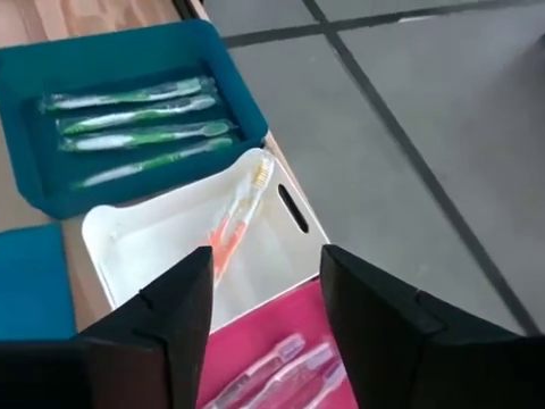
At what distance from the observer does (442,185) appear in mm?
1718

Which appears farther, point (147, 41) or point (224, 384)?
point (147, 41)

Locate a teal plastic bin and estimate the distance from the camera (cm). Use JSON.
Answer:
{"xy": [124, 64], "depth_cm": 44.3}

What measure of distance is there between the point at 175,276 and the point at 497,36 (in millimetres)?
2864

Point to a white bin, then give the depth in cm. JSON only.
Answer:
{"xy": [133, 244], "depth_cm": 37.2}

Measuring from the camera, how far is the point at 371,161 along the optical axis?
166.2 cm

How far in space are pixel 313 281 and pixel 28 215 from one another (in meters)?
0.307

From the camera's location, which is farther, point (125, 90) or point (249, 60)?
point (249, 60)

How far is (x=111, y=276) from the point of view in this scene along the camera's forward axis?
1.164 ft

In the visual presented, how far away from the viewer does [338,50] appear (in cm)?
192.8

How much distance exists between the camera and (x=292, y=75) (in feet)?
5.757

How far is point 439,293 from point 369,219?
1.253ft

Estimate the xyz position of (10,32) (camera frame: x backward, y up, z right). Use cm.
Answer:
(-44.1, 22.0, -33.4)

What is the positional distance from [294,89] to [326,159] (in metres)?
0.383

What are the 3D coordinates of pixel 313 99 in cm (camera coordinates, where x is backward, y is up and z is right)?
(-172.4, 48.3, 18.6)

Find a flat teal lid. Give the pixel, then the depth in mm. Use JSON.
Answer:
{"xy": [9, 280], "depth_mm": 327}

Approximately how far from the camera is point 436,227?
160.9cm

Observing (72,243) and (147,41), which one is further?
(147,41)

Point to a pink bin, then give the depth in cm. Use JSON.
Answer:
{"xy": [265, 312], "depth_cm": 38.2}

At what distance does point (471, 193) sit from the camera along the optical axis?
1.748m

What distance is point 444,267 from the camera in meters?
1.536
